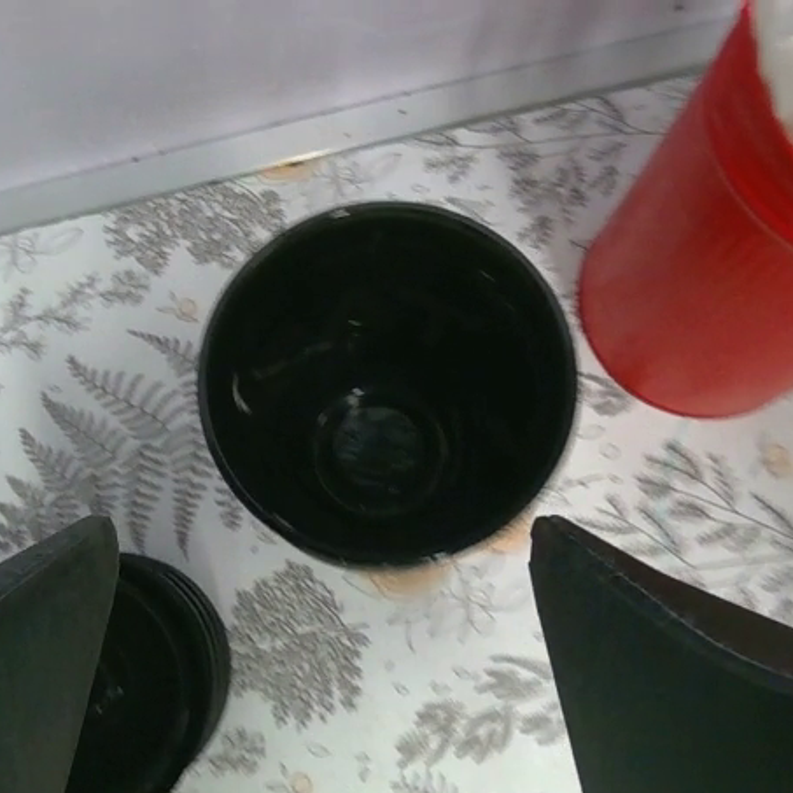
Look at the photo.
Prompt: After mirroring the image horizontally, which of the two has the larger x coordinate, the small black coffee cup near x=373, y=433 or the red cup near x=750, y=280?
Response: The small black coffee cup

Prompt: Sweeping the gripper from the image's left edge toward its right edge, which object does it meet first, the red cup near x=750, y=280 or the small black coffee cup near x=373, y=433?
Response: The small black coffee cup

